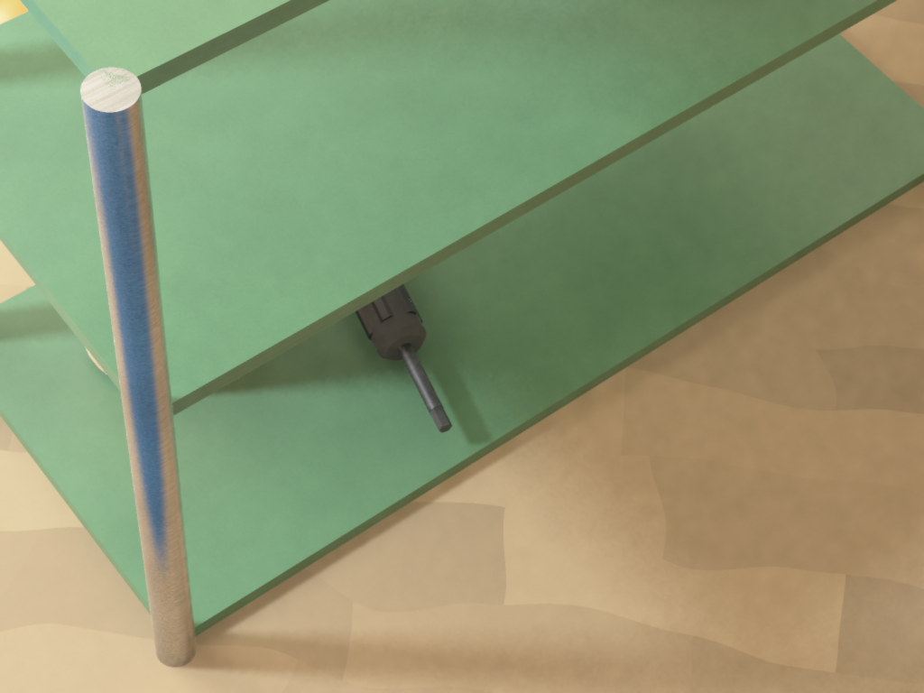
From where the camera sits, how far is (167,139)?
78.8 cm

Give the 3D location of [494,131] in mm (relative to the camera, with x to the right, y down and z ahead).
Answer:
(12, -81, 800)

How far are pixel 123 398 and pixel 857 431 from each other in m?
0.38

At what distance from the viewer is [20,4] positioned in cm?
96.9

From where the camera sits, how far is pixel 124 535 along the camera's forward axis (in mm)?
879

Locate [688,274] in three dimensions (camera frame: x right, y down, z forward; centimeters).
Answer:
(10.5, -3.3, 97.4)

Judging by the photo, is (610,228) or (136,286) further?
(610,228)

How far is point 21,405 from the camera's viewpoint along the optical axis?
912mm

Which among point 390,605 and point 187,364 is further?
point 390,605

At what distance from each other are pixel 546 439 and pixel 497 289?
0.08 meters

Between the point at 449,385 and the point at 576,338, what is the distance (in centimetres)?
6.3

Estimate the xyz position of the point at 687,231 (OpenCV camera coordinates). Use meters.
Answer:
(0.105, -0.054, 0.989)

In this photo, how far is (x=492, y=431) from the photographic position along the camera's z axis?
3.014 feet

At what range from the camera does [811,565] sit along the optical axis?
89.9cm

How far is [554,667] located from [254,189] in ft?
0.78

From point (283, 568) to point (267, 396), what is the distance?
0.09 metres

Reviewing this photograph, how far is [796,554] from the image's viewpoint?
90.1 centimetres

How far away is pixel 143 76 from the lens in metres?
0.59

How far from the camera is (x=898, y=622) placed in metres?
0.89

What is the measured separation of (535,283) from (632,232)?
2.20 inches

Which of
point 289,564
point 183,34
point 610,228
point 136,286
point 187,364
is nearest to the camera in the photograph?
point 183,34

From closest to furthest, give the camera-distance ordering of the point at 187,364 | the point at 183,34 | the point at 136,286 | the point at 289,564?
1. the point at 183,34
2. the point at 136,286
3. the point at 187,364
4. the point at 289,564
